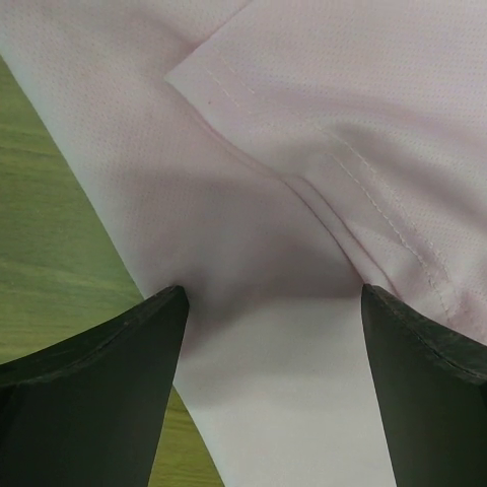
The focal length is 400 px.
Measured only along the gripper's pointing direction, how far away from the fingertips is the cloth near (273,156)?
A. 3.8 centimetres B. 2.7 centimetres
B
